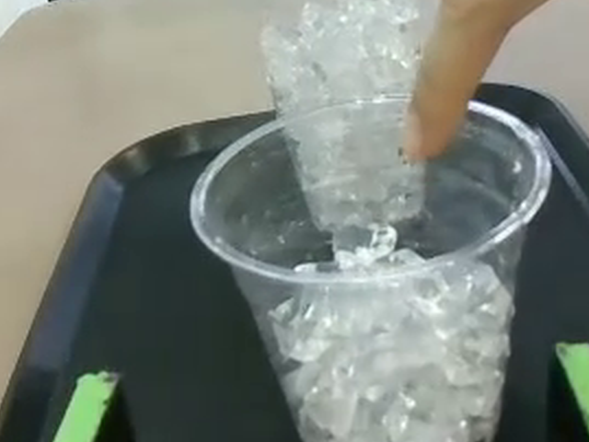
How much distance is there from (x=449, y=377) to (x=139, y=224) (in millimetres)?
236

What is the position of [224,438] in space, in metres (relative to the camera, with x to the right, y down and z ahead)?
(-0.023, 0.074, 0.264)

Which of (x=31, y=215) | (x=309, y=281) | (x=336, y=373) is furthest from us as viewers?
(x=31, y=215)

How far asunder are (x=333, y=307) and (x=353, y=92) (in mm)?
145

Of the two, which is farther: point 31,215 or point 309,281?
point 31,215

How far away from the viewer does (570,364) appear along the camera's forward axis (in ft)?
0.418

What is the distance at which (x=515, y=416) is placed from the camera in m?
0.247

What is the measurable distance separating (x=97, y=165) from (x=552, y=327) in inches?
11.52

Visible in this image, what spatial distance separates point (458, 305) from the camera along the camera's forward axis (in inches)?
7.35

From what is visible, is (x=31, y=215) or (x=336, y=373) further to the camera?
(x=31, y=215)

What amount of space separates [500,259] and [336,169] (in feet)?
0.207

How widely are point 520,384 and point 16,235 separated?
0.277 m

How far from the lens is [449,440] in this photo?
212mm

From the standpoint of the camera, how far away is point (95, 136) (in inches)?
20.03

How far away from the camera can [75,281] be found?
35.3 centimetres

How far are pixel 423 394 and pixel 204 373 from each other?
0.382 feet

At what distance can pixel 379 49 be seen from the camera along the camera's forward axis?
304 millimetres

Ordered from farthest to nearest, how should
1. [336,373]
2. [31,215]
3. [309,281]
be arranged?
[31,215] → [336,373] → [309,281]

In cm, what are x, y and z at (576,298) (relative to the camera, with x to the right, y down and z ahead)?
(10.7, 3.1, 29.0)

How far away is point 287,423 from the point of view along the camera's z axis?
26.5cm

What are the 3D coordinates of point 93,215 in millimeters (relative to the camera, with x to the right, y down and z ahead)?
(-102, -2, 396)

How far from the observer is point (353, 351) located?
0.628ft
